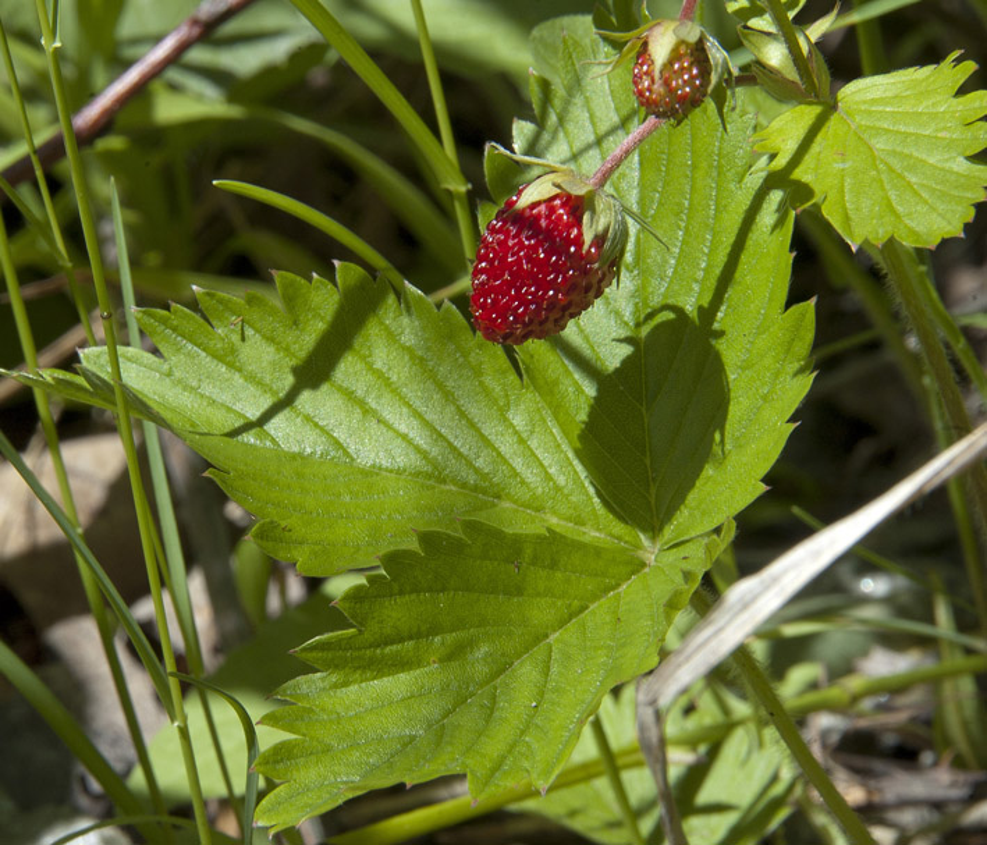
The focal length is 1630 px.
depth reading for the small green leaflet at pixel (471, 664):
13.4cm.
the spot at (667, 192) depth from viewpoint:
14.6cm.
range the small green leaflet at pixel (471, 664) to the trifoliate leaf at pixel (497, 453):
2.2cm.
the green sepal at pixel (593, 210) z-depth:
12.8cm.
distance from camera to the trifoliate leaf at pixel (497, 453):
14.7cm.
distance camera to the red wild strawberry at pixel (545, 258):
12.8cm.
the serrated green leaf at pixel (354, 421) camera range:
14.6cm.
